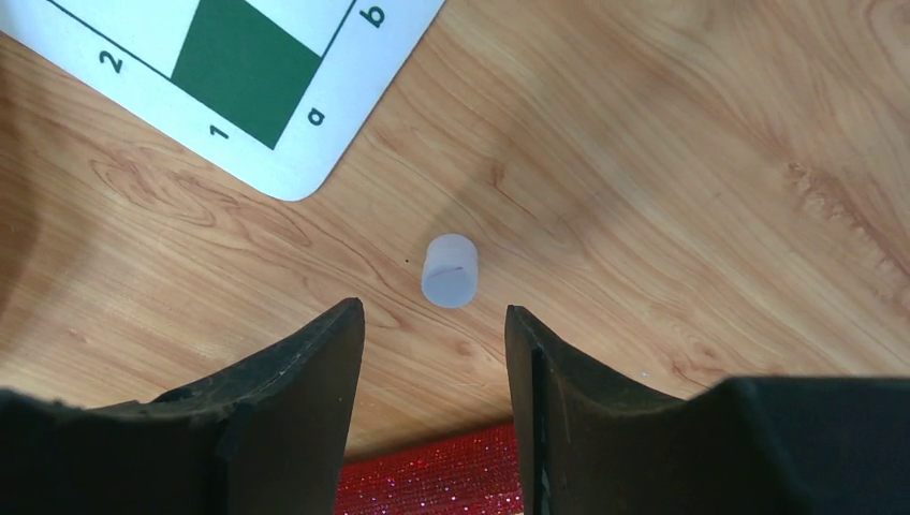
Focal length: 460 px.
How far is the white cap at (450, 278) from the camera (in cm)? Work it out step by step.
Real size: about 2.7 cm
Opposite edges: (450, 234), (450, 307)
Size in pixels = 307 - 234 = 73 px
Distance = focal length * real size / size in pixels = 460 * 2.7 / 73 = 17.0 cm
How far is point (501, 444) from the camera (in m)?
0.212
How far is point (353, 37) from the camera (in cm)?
13.7
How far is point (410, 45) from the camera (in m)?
0.138
